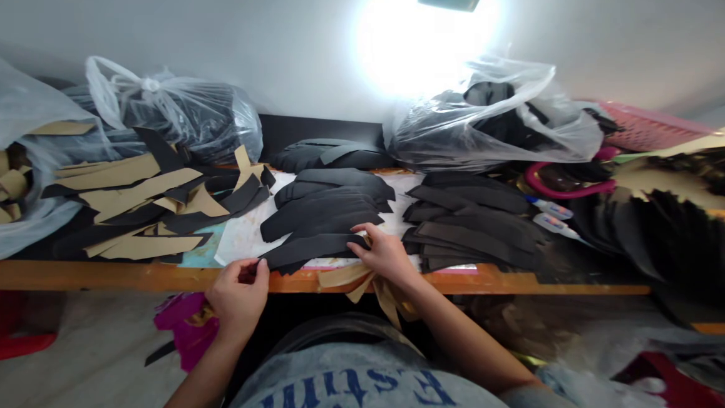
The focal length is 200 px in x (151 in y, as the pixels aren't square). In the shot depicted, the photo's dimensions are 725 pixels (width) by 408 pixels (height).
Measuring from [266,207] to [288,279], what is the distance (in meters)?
0.19

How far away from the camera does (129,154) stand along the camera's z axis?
1.075 ft

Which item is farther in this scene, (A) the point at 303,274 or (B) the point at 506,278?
(B) the point at 506,278

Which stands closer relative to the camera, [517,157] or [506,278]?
[517,157]

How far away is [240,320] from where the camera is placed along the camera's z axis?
0.817 ft

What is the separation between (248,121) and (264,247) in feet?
1.18

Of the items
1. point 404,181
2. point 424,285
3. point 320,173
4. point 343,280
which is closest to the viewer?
point 424,285

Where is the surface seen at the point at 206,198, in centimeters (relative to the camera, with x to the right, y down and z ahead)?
(-30.1, -1.3, 34.4)

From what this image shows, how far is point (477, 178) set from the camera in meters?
0.51

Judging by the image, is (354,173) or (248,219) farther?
(354,173)

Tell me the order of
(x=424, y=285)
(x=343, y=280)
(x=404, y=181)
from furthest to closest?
(x=404, y=181) → (x=343, y=280) → (x=424, y=285)

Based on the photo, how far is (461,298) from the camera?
1144 mm

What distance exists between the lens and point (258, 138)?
16.70 inches

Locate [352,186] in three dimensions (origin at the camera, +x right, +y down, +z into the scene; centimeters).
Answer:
(-2.5, -5.3, 43.2)

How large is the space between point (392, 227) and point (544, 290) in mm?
319

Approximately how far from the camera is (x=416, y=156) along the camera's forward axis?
43.6cm

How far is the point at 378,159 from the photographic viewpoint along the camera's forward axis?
494 millimetres

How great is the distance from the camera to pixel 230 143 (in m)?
0.38

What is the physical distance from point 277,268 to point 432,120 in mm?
437

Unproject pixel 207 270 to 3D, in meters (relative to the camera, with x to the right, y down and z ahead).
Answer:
(-0.264, 0.151, 0.313)

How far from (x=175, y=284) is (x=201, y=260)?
59 mm

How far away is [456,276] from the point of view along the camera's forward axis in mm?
402

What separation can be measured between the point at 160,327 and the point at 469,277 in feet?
3.66
